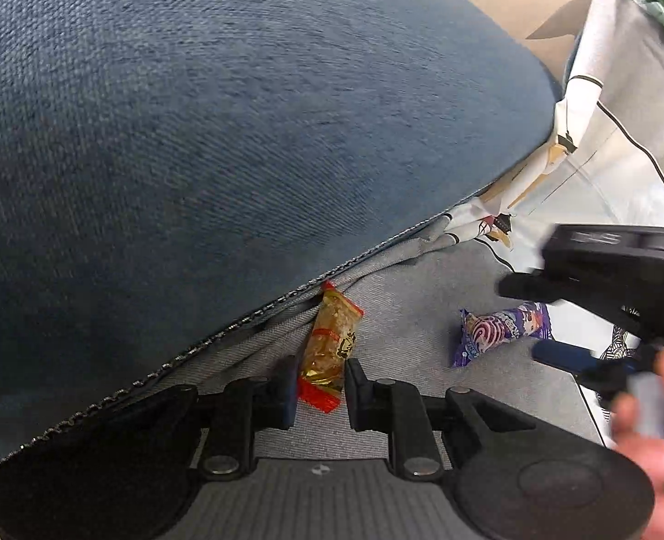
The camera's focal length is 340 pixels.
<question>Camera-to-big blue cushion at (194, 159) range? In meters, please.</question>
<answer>0.055 m</answer>
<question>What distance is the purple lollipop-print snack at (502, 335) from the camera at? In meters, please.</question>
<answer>0.213 m</answer>
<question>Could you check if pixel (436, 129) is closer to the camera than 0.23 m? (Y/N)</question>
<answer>Y</answer>
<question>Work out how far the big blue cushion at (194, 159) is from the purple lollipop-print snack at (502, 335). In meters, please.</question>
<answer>0.222 m</answer>
